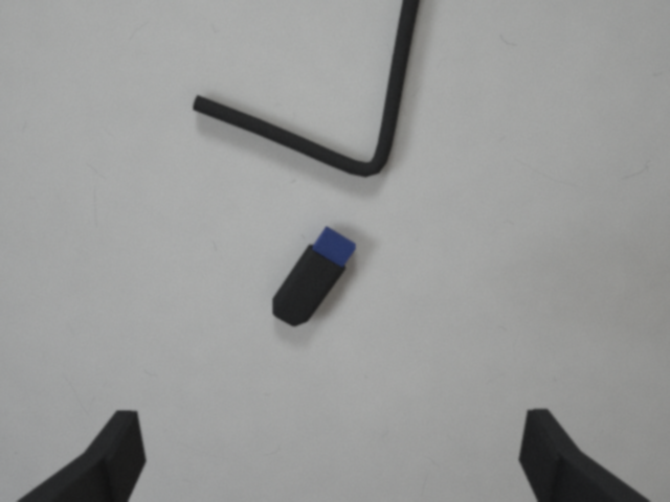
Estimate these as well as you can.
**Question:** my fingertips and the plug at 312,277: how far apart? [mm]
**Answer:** ~98 mm.

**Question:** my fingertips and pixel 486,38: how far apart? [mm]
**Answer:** ~161 mm.

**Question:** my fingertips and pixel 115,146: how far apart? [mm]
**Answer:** ~158 mm.

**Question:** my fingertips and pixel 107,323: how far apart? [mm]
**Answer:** ~162 mm.

